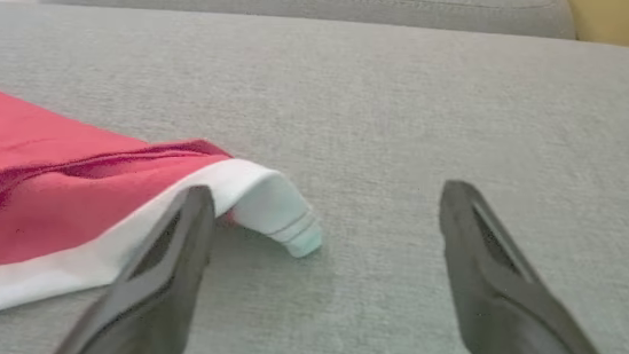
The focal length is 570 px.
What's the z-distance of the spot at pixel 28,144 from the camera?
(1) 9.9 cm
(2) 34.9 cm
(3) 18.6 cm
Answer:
3
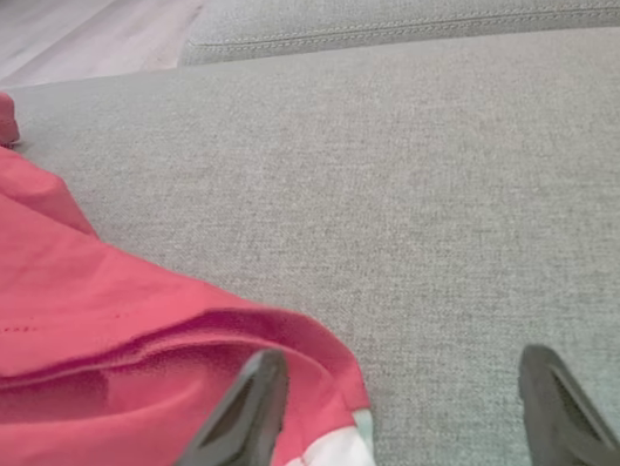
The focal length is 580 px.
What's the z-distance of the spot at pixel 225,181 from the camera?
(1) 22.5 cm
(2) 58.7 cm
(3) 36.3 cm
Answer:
1
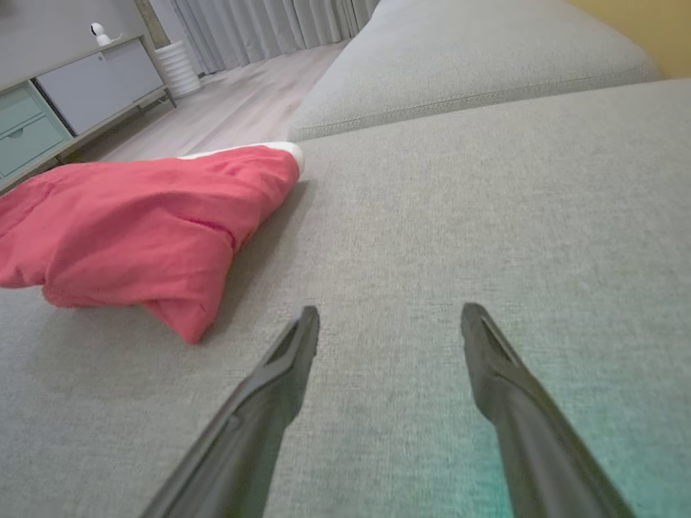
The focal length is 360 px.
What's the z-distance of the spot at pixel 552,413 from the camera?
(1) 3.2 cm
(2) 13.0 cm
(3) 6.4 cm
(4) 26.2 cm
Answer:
3
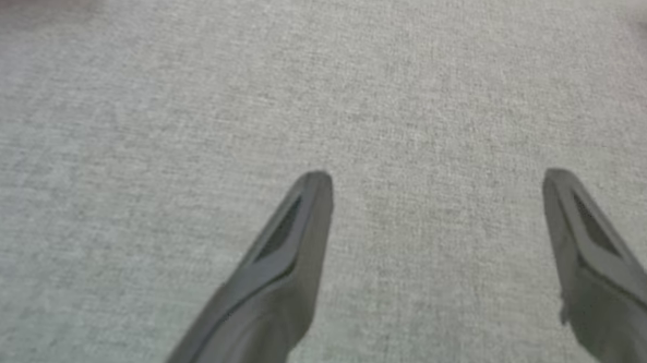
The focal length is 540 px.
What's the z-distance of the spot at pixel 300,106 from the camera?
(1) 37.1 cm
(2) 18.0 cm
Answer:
2
